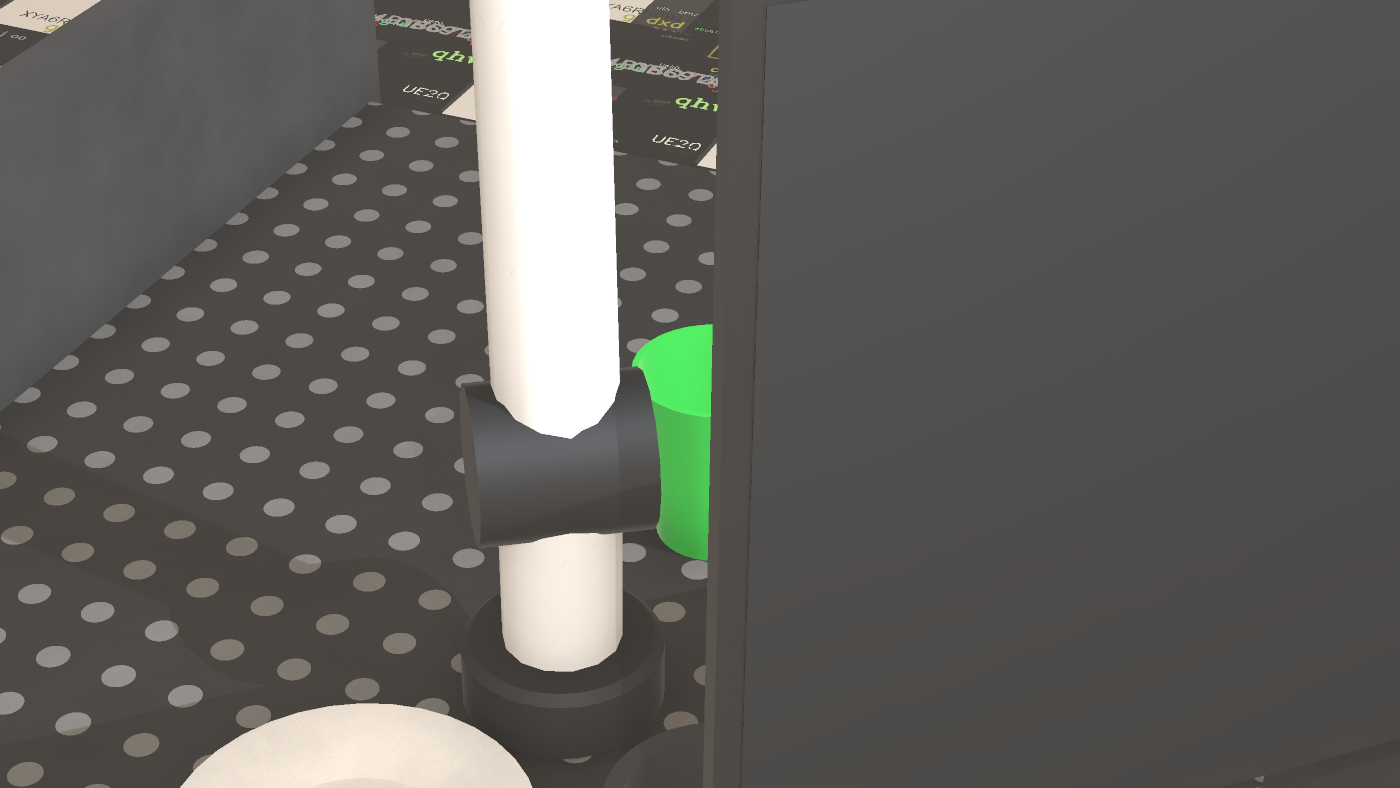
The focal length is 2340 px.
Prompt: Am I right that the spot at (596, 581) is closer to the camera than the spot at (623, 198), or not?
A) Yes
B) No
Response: A)

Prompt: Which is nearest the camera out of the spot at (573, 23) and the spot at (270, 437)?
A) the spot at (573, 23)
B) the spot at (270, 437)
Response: A)

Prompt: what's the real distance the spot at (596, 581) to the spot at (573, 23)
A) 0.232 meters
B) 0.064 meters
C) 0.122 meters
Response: A)

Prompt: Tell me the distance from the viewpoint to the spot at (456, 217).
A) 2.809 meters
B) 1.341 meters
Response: B)

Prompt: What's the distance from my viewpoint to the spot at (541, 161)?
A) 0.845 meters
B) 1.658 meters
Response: A)

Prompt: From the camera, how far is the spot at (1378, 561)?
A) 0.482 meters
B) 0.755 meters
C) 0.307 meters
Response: B)

